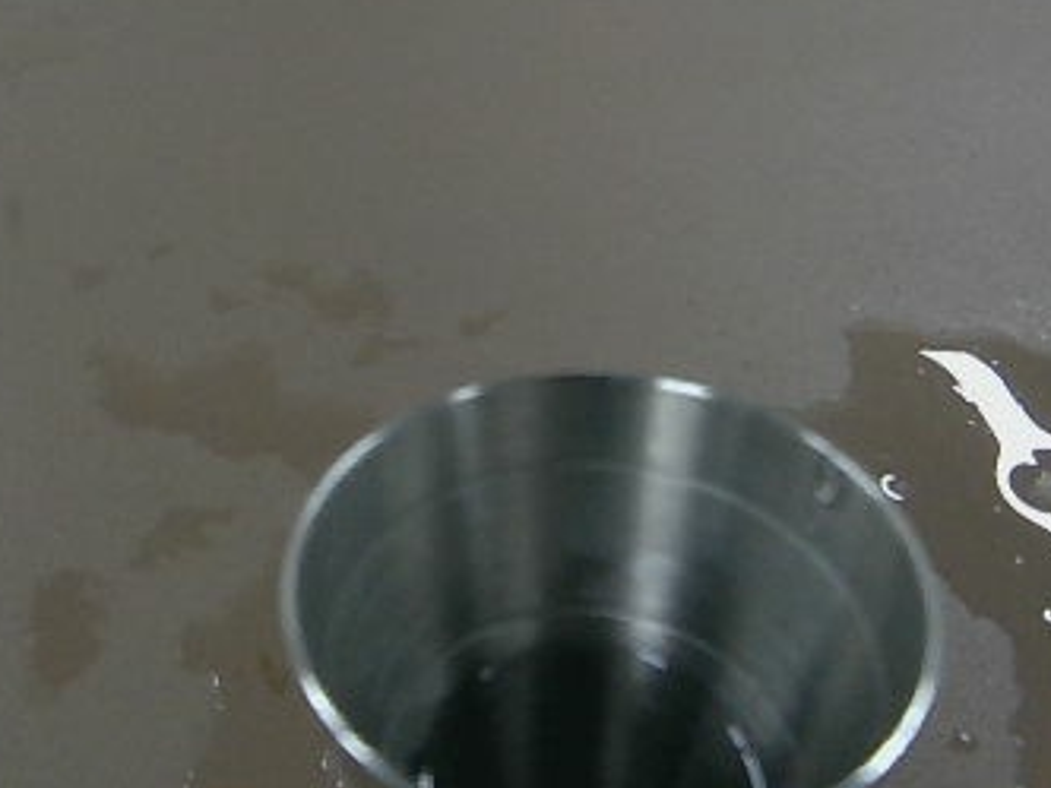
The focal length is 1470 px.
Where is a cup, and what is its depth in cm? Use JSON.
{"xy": [609, 628], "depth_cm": 19.4}
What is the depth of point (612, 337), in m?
0.30
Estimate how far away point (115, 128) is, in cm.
35.4
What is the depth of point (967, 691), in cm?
23.5
